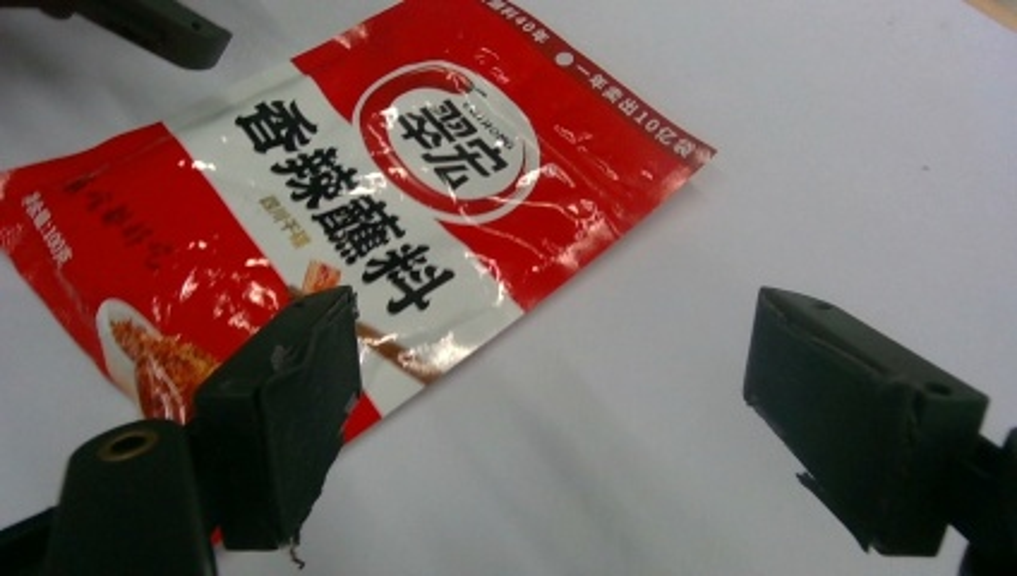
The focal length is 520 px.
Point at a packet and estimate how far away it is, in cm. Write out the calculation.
Pixel: (428, 166)
Endpoints: (82, 345), (645, 105)
Apparent size = sqrt((645 - 82)^2 + (345 - 105)^2) = 612 px
True size: about 22.1 cm
Depth = focal length * true size / apparent size = 520 * 22.1 / 612 = 18.8 cm
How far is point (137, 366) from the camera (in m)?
0.154
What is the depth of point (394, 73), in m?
0.225
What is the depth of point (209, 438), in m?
0.064
